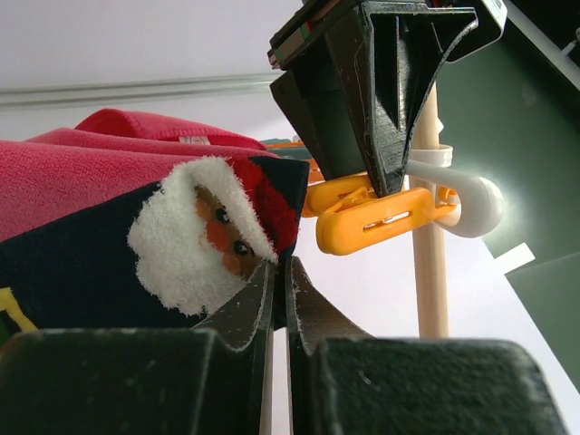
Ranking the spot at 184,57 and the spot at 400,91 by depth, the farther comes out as the spot at 184,57.
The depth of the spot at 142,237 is 145 mm.
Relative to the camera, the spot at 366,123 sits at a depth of 156 mm.
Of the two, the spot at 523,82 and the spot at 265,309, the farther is the spot at 523,82.
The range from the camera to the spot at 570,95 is 1946 mm.
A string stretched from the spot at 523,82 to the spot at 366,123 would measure 2269 mm.
